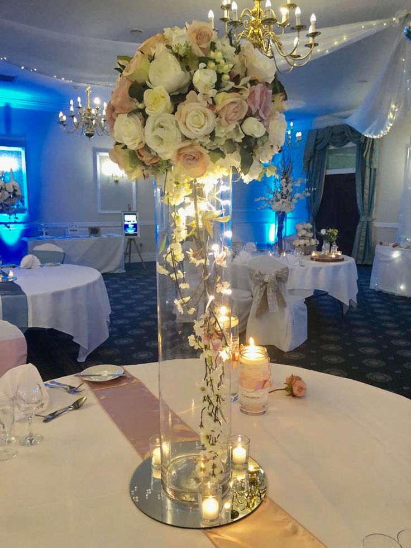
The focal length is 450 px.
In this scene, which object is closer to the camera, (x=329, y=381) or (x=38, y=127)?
(x=329, y=381)

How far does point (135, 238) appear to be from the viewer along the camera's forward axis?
10.1m

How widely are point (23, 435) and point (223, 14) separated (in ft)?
15.6

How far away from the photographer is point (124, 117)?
0.86 meters

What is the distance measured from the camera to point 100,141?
961 cm

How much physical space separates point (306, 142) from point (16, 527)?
11.1 meters

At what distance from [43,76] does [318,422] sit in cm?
724

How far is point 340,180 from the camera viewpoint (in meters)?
10.4

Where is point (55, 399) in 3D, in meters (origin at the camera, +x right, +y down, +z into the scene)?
(-0.49, 0.41, 1.47)

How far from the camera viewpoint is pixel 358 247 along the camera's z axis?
9766mm

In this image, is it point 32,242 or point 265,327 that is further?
point 32,242

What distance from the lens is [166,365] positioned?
0.97 metres

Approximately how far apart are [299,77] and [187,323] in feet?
23.0

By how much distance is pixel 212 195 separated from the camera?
0.94 m

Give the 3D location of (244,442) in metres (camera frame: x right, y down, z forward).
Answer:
(0.09, 0.40, 1.06)

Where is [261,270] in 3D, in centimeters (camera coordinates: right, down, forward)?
(51, -4, 411)

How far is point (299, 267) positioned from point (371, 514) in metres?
4.15

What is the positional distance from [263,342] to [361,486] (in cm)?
341

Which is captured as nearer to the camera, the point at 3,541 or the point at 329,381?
the point at 3,541

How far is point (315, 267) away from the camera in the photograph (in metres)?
4.99

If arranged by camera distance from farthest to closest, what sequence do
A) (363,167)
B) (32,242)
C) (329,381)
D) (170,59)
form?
1. (363,167)
2. (32,242)
3. (329,381)
4. (170,59)

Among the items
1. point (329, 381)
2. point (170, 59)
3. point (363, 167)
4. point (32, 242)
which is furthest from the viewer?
point (363, 167)

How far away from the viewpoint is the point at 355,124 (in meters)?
6.23
